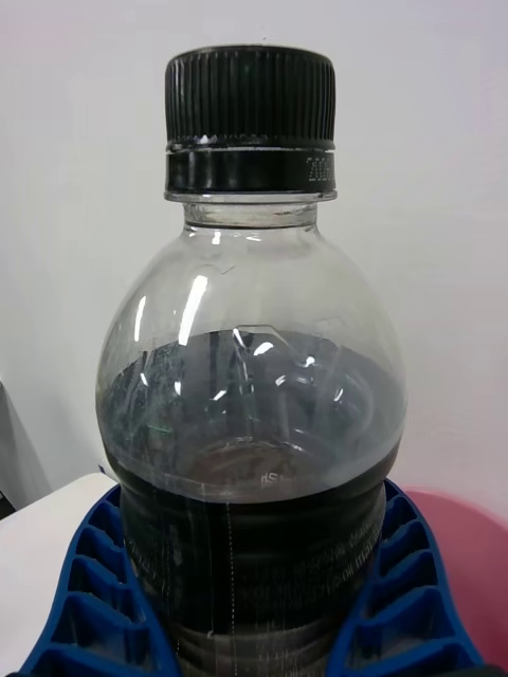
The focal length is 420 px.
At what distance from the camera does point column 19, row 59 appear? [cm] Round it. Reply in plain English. Relative to the camera, point column 19, row 59 sits at a depth of 58 centimetres.
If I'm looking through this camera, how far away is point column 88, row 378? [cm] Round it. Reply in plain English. From the viewpoint of this photo, point column 88, row 378 is 77 centimetres away.
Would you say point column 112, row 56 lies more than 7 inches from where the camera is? Yes
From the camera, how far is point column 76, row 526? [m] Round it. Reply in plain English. Along the camera's viewing axis, point column 76, row 526 is 0.74 metres out.
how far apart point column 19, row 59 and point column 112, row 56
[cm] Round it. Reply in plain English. Point column 19, row 59 and point column 112, row 56 sit about 25 centimetres from each other.
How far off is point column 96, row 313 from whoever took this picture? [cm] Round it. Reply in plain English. Seen from the camera, point column 96, row 313 lies at a depth of 67 centimetres.
